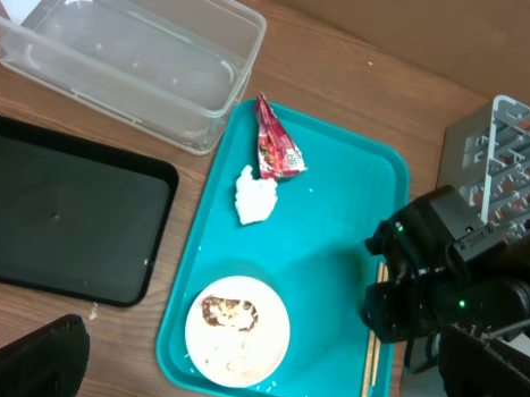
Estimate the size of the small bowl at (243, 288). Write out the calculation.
Physical size: about 12.7 cm
Edges: (199, 370), (275, 294)
Size in the image = sqrt((275 - 199)^2 + (370 - 294)^2) = 107 px
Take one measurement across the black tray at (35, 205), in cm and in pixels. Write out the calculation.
Physical size: about 19.1 cm
Edges: (20, 285), (51, 130)
Size in the image = sqrt((51 - 20)^2 + (285 - 130)^2) = 158 px
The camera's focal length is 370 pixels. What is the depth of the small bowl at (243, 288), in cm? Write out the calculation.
Distance = focal length * physical size / size in the image = 370 * 12.7 / 107 = 43.9 cm
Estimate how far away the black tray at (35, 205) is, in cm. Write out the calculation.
Distance = focal length * physical size / size in the image = 370 * 19.1 / 158 = 44.7 cm
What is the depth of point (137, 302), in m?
0.439
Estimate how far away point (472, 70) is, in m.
0.683
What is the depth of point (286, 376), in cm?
46.1
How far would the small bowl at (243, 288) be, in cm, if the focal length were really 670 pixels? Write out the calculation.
Distance = focal length * physical size / size in the image = 670 * 12.7 / 107 = 79.5 cm
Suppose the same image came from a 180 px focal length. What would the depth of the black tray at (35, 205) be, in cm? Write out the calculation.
Distance = focal length * physical size / size in the image = 180 * 19.1 / 158 = 21.8 cm
